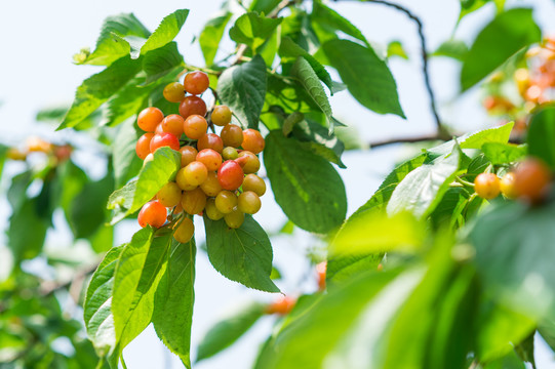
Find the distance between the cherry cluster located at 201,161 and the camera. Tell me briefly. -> In this image, the depth of the cherry cluster located at 201,161 is roughly 51.3 centimeters.
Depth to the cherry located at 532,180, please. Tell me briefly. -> The cherry located at 532,180 has a depth from the camera of 35.2 centimeters.
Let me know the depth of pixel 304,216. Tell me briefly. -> From the lens, pixel 304,216 is about 63.5 centimeters away.
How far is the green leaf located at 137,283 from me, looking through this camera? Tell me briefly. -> The green leaf located at 137,283 is at a depth of 50.4 centimeters.
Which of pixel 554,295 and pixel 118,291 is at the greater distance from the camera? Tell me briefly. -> From the camera's viewpoint, the farther of pixel 554,295 and pixel 118,291 is pixel 118,291.
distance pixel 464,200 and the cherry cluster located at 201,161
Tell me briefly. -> As the crow flies, pixel 464,200 to the cherry cluster located at 201,161 is 16.2 centimeters.
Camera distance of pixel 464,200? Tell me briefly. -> Pixel 464,200 sits 50.4 centimeters from the camera.
